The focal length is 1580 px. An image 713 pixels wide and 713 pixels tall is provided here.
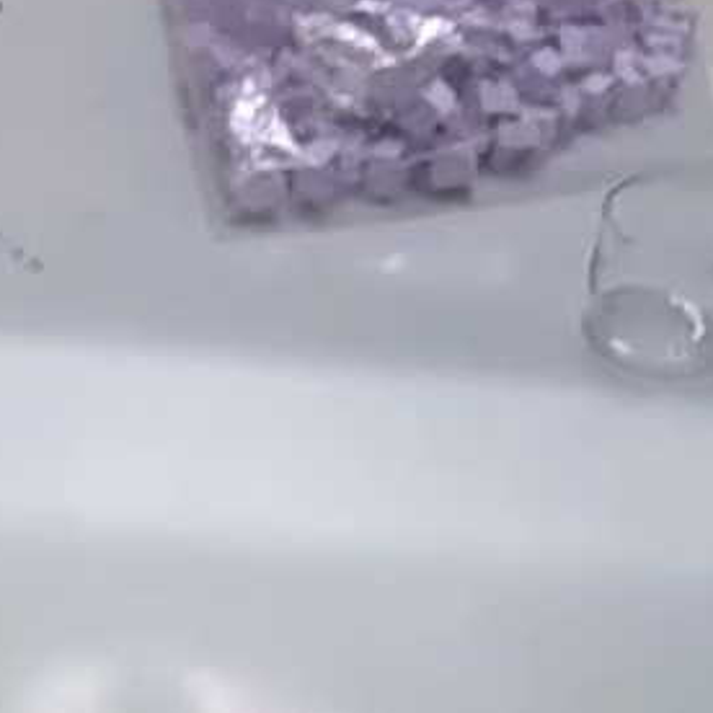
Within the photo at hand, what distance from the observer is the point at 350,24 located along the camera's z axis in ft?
2.19

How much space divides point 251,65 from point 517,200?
0.421 feet

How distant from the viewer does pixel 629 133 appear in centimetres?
71.3

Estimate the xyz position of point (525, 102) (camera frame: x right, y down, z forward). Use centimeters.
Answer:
(7.4, -11.1, 68.7)

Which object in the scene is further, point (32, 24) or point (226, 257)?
point (32, 24)

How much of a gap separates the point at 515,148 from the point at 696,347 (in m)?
0.13

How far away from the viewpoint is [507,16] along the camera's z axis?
2.323ft

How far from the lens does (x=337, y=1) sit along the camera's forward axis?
0.68 metres

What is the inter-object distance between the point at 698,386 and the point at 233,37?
0.26 meters

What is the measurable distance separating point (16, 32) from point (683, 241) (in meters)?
0.34

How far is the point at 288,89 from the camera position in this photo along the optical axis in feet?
2.17

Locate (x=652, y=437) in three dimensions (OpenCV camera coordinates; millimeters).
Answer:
(109, 30, 583)

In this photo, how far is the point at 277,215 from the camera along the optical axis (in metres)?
0.65

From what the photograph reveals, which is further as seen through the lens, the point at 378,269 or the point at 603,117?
the point at 603,117

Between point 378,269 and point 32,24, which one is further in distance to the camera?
point 32,24

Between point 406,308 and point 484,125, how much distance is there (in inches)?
3.95

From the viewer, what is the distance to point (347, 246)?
0.65 metres

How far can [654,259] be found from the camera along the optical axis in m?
0.61

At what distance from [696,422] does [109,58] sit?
0.34 metres

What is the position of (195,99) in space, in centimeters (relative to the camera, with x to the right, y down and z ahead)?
(-7.1, -11.2, 68.9)

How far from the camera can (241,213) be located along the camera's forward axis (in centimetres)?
64.8
